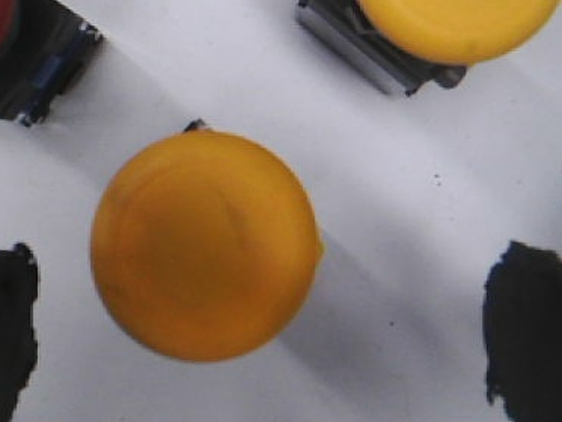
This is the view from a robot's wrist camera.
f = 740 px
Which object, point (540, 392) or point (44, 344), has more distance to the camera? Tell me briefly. point (44, 344)
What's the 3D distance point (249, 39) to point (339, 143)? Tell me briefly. Around 3.7 cm.
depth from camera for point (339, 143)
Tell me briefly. About 19.7 cm.
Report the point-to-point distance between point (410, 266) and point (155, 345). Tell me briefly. Looks like 9.4 cm.
